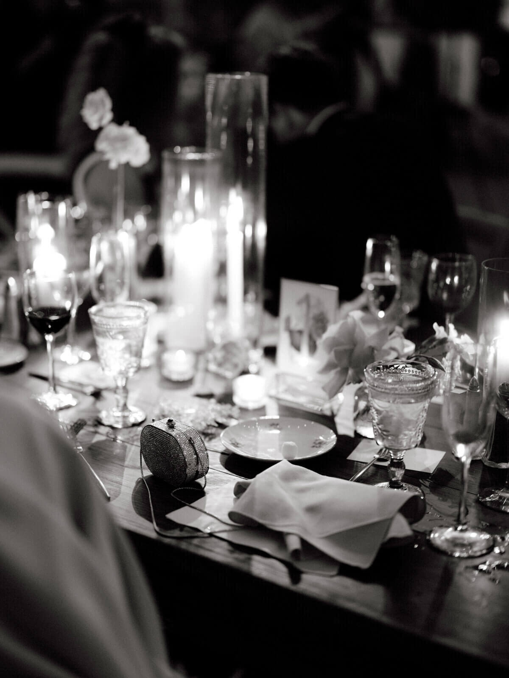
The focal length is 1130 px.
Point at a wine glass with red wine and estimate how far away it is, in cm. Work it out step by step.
Location: (50, 320)
Edges: (46, 273), (56, 409)
Apparent size = √((56 - 46)² + (409 - 273)²) = 136 px
Physical size ≈ 18.2 cm
Depth = focal length · physical size / apparent size = 1130 · 18.2 / 136 = 151.2 cm
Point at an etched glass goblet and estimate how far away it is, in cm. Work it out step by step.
Location: (398, 410)
Edges: (397, 489), (400, 360)
Apparent size = √((400 - 397)² + (489 - 360)²) = 129 px
Physical size ≈ 14.4 cm
Depth = focal length · physical size / apparent size = 1130 · 14.4 / 129 = 126.1 cm
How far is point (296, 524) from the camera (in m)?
1.180
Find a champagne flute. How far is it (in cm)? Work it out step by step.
Location: (464, 447)
Edges: (458, 557), (478, 353)
Apparent size = √((478 - 458)² + (557 - 353)²) = 205 px
Physical size ≈ 21.4 cm
Depth = focal length · physical size / apparent size = 1130 · 21.4 / 205 = 118.0 cm
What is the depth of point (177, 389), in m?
1.602
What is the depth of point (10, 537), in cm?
90.1
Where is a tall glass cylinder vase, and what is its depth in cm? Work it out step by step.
Location: (239, 205)
Edges: (237, 74), (250, 369)
Apparent size = √((250 - 237)² + (369 - 74)²) = 295 px
Physical size ≈ 47.0 cm
Depth = focal length · physical size / apparent size = 1130 · 47.0 / 295 = 180.0 cm
